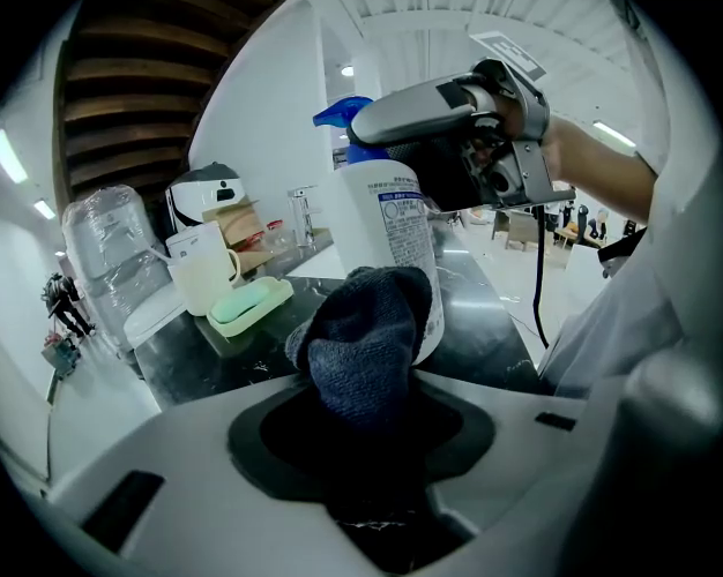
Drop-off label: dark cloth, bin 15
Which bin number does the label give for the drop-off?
The label gives bin 15.
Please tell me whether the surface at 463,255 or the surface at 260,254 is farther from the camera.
The surface at 260,254.
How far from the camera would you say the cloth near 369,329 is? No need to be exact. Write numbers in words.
Eighty-four millimetres.
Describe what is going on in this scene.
A gripper is holding a dark cloth in front of a pump bottle on a dark countertop, while an arm with a metal device reaches in from the right. A mug, a soap dish and a faucet are also on or near the counter. Behind it are a wooden staircase and a bright white room with people in the background.
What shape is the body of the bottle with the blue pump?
Roughly a cylinder
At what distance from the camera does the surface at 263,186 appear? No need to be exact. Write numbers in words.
One thousand one hundred thirty-seven millimetres.
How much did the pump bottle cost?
I can't tell the price of the bottle from the photo.
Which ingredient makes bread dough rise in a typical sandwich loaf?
Yeast
